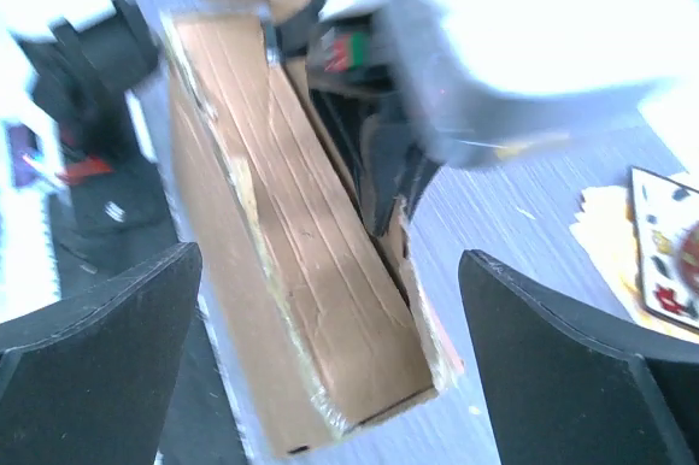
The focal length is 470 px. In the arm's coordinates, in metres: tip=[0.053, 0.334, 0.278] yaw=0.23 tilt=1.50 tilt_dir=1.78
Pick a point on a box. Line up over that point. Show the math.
Box: at (342, 346)
Spot straight below the gripper: (326, 261)
Gap right in the image ≈ 0.024 m
Gap up in the image ≈ 0.001 m
Image right, in the arm's axes = (cos(yaw), sin(yaw)) = (cos(0.23), sin(0.23)) = (0.974, 0.228)
Image up, in the arm's axes = (-sin(yaw), cos(yaw)) = (-0.228, 0.974)
Move = gap right · image right + gap up · image up = 0.024 · (0.974, 0.228) + 0.001 · (-0.228, 0.974) = (0.023, 0.006) m
New position = tip + move = (0.053, 0.334) + (0.023, 0.006) = (0.076, 0.340) m
Distance to move = √(0.023² + 0.006²) = 0.024 m
Lined up before the move (within 0.02 m)? 0.024 ≥ 0.02, so no
